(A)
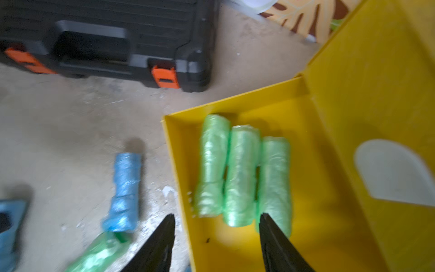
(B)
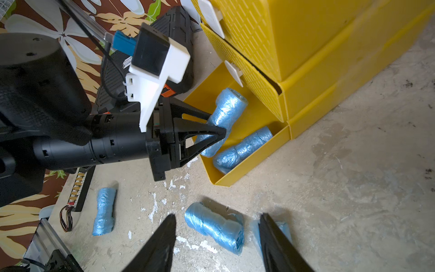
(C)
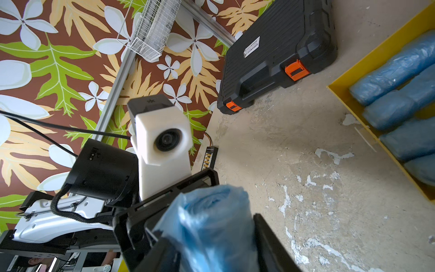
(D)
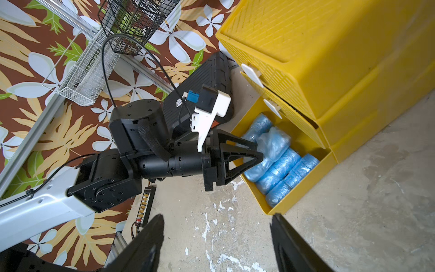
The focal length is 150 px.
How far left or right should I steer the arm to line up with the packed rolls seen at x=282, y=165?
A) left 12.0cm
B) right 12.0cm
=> B)
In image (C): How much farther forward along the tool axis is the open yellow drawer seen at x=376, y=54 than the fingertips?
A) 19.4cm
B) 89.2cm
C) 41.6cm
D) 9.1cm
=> A)
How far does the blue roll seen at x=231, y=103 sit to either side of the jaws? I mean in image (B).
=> Right 1.9cm.
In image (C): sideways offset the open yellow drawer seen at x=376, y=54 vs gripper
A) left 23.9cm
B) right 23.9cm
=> B)
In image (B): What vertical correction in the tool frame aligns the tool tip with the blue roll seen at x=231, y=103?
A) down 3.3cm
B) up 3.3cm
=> B)
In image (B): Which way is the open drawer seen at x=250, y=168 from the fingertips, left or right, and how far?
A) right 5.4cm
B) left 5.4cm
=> A)
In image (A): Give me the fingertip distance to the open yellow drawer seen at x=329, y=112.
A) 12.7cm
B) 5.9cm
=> A)
